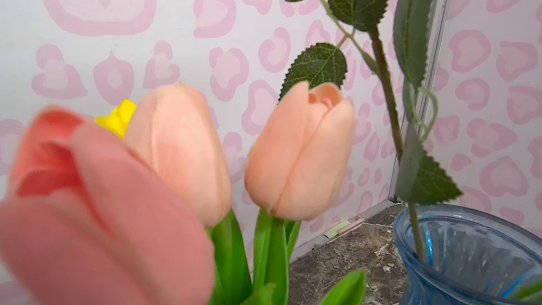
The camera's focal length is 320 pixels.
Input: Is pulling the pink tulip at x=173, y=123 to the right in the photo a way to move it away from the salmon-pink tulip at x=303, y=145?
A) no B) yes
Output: A)
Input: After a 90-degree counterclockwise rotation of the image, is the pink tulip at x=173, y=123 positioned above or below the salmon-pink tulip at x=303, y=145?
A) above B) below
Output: B)
